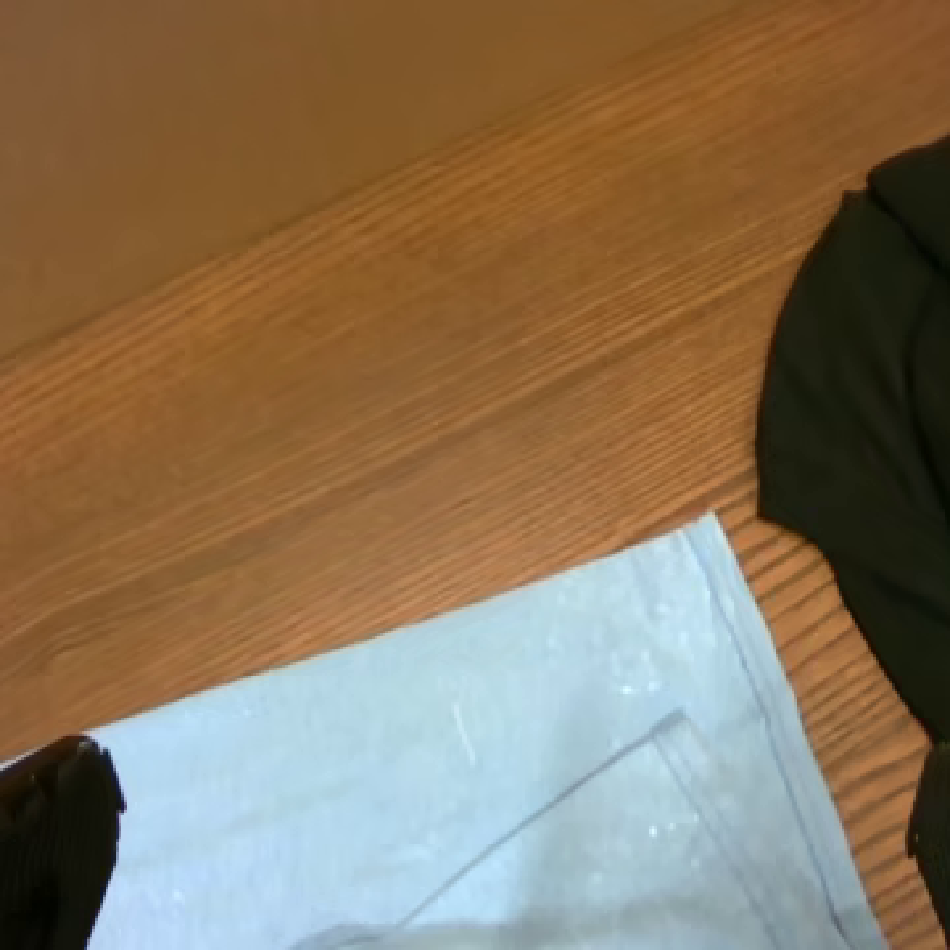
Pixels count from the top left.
The fabric at pixel x=518, y=777 lies roughly 0.26 m from the fingertips.
